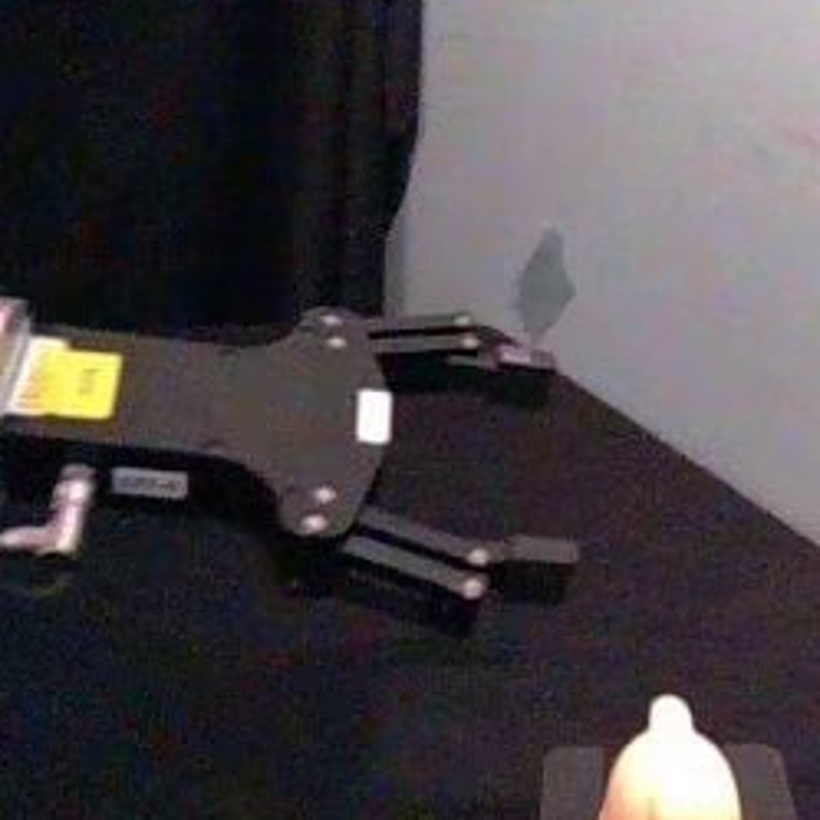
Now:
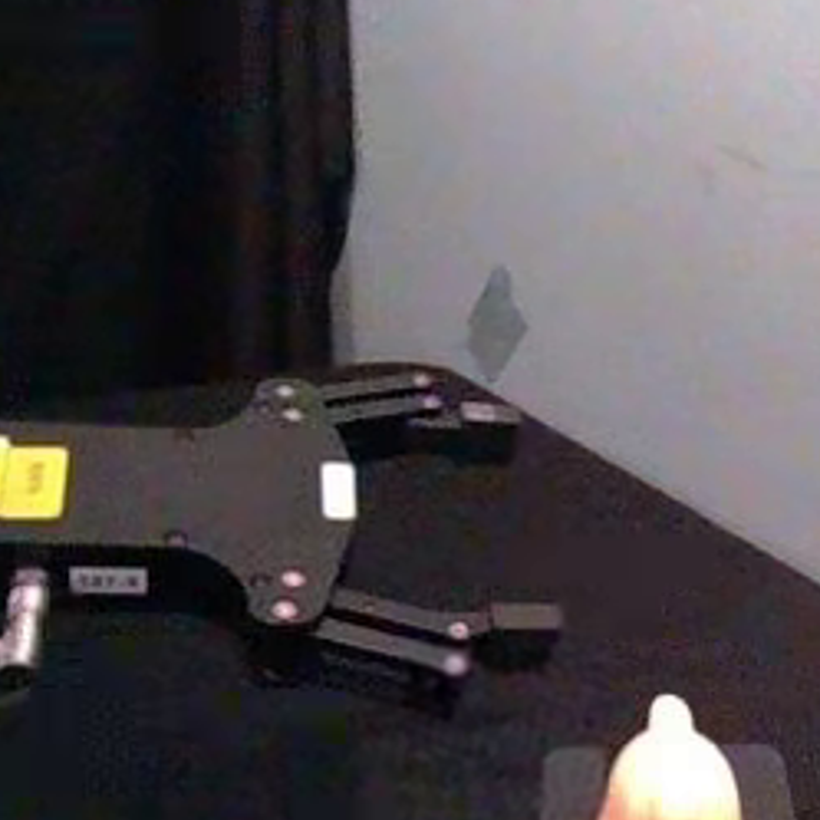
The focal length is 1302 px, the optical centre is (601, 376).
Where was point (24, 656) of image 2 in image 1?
[66, 546]
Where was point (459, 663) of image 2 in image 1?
[477, 588]
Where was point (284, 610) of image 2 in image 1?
[314, 524]
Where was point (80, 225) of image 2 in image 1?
[148, 164]
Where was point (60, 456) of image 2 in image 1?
[114, 362]
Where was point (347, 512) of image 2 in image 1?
[381, 436]
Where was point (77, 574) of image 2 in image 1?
[121, 474]
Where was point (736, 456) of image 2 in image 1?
[768, 431]
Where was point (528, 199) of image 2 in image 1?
[584, 166]
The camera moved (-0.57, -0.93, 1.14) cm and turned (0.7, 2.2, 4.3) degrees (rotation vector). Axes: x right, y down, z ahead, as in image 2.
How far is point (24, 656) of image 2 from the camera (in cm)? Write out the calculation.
Match in image 1: (66, 546)
Lens distortion: small
Corrected for the turn = (66, 546) rotated by (-0.7, -2.2, -4.3) degrees = (21, 607)
Parallax in y = 607 - 656 = -49 px
Pixels from centre = 607 - 376 = 231 px
Depth = (focal length · move down - pixels from centre · move ahead) / parallax = (1302 · (-0.93) - 231 · 1.14) / (-49) = (-1210.86 - 263.34) / (-49) = -1474.2 / (-49) = 30.1 cm
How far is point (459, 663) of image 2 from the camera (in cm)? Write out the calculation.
Match in image 1: (477, 588)
Lens distortion: small
Corrected for the turn = (477, 588) rotated by (-0.7, -2.2, -4.3) degrees = (443, 616)
Parallax in y = 616 - 663 = -47 px
Pixels from centre = 616 - 376 = 240 px
Depth = (focal length · move down - pixels from centre · move ahead) / parallax = (1302 · (-0.93) - 240 · 1.14) / (-47) = (-1210.86 - 273.6) / (-47) = -1484.46 / (-47) = 31.6 cm
